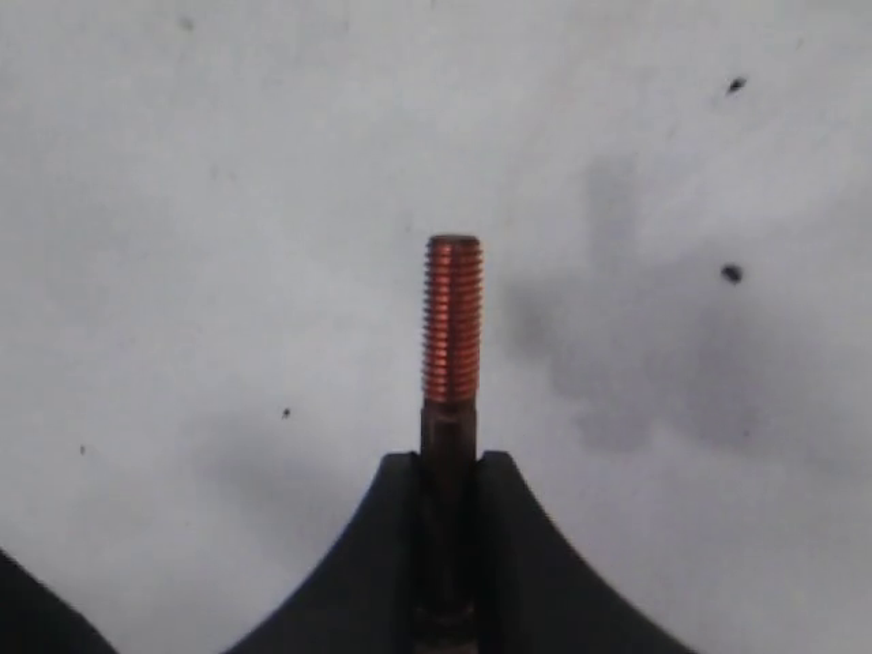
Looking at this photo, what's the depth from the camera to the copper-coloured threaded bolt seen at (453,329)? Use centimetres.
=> roughly 10 centimetres
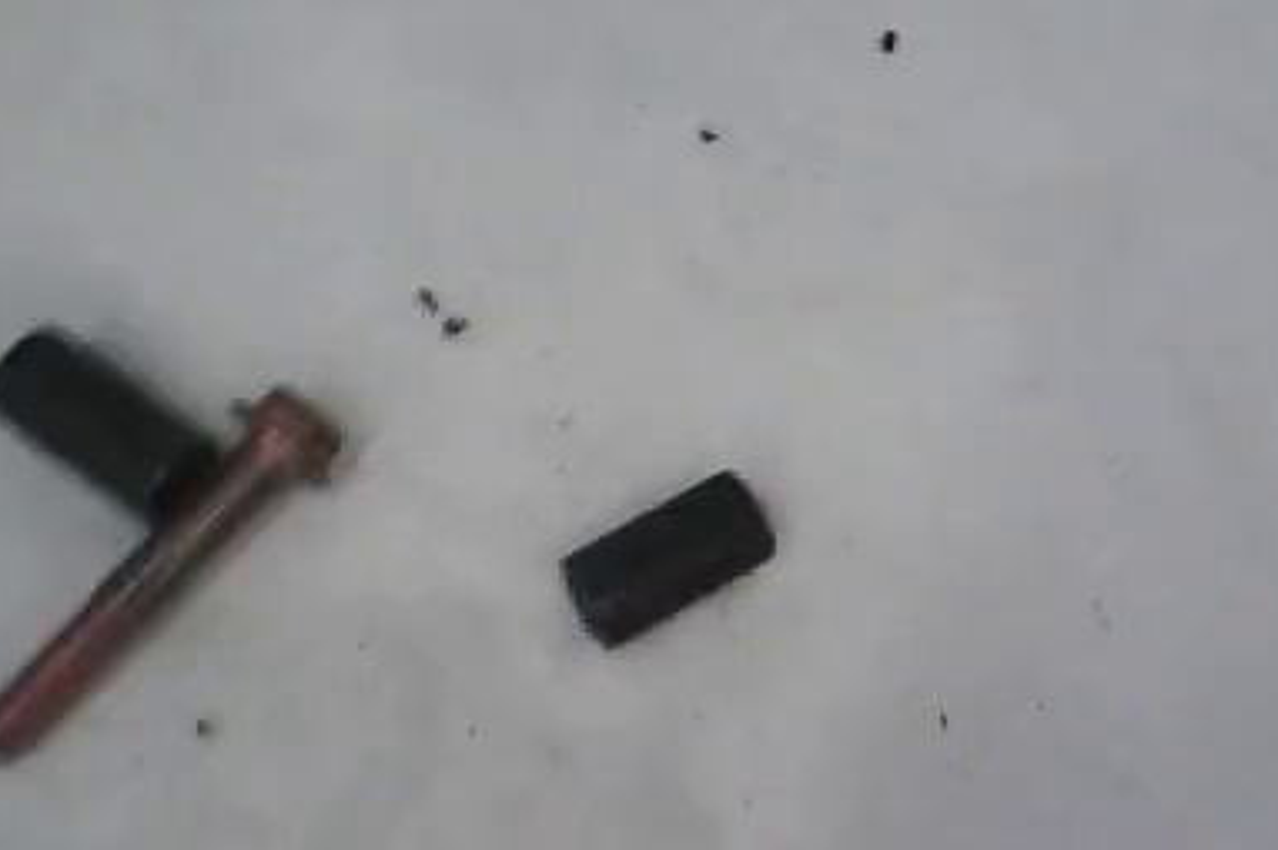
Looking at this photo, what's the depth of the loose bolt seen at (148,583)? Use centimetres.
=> roughly 26 centimetres
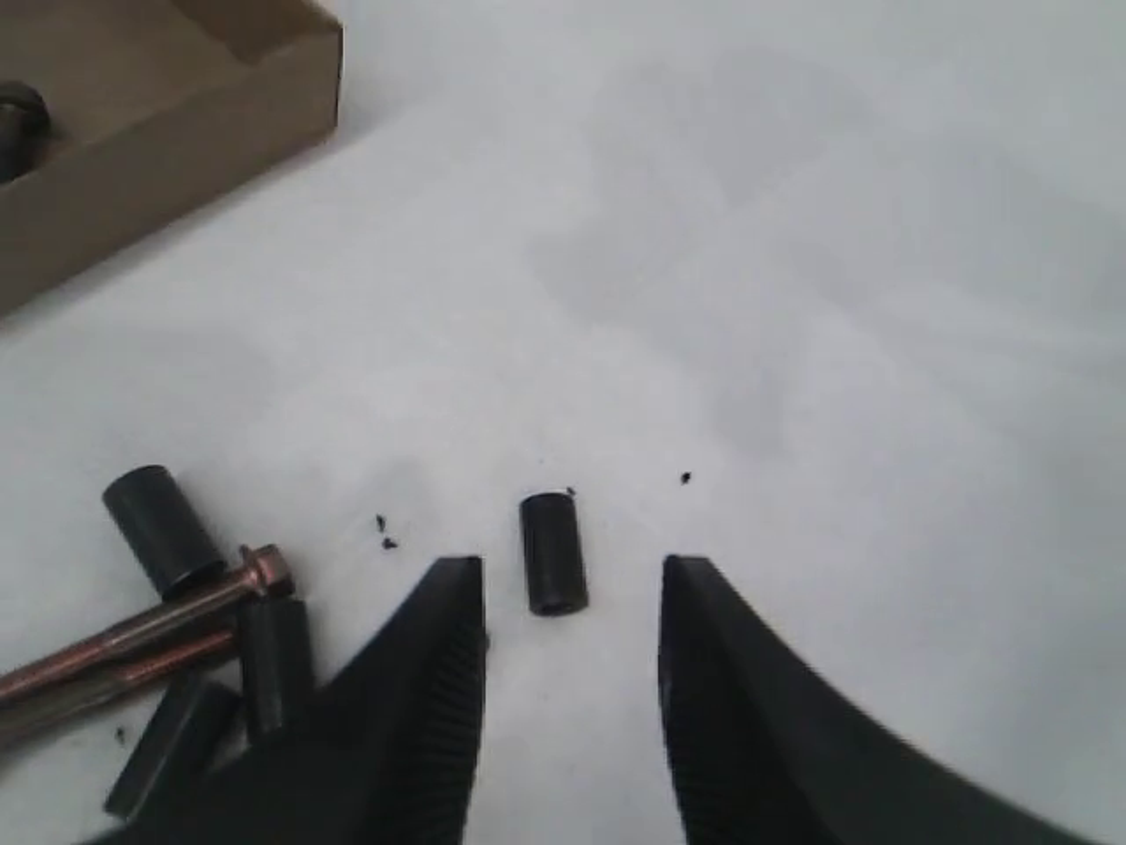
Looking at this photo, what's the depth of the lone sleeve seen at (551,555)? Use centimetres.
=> roughly 25 centimetres
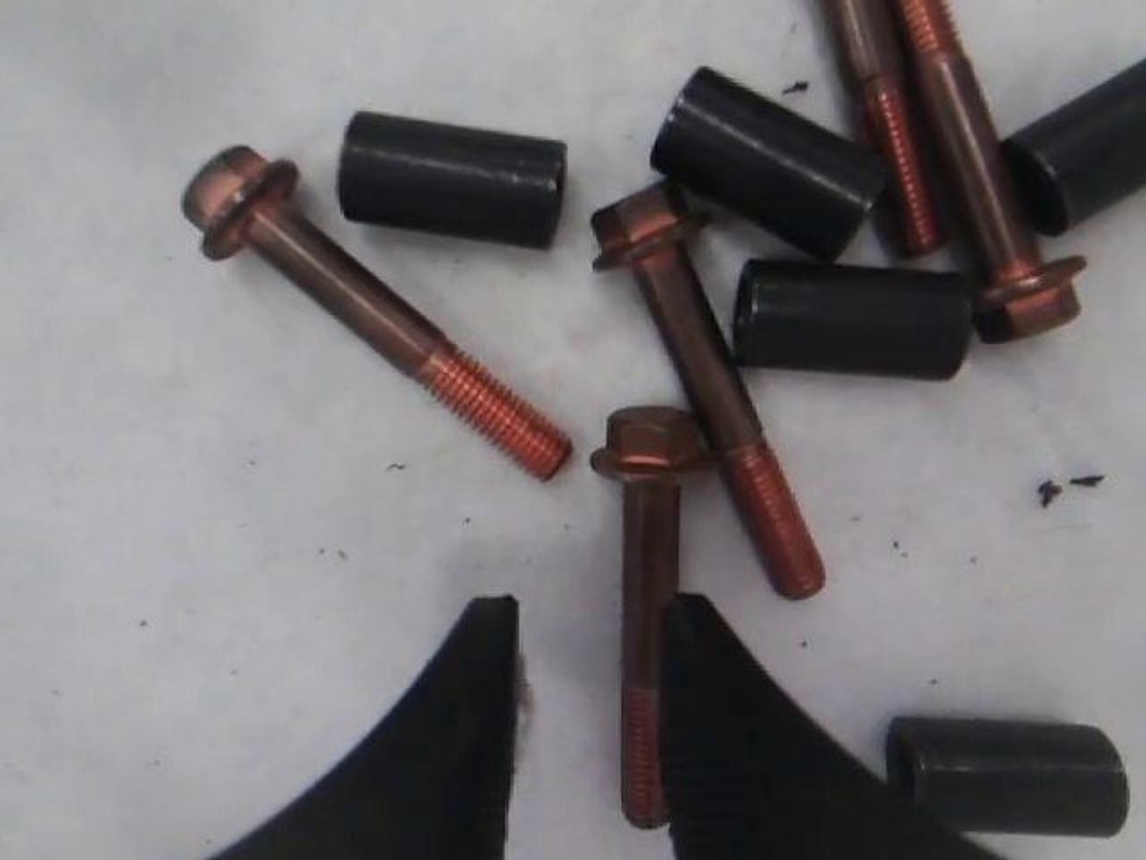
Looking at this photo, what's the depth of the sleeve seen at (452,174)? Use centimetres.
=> roughly 14 centimetres
